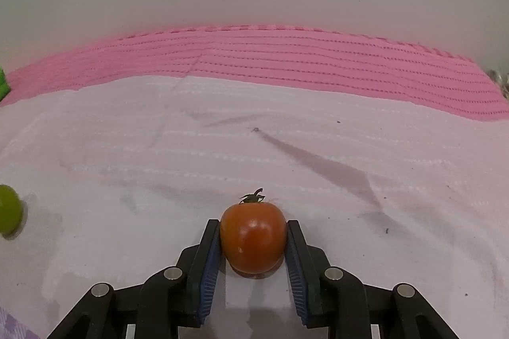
what depth is the red tomato at
Report lengths in m.

Approximately 0.101 meters.

narrower than 0.05 meters, the red tomato? True or false?

True.

